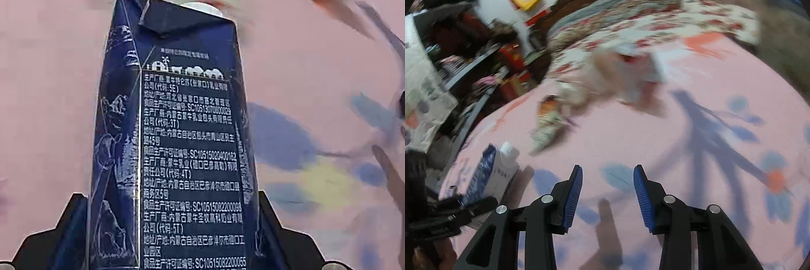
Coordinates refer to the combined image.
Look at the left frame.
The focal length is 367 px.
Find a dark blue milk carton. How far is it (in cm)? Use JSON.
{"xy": [180, 192], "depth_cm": 9.4}
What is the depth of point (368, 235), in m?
0.177
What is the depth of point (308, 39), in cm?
25.1
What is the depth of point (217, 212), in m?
0.094
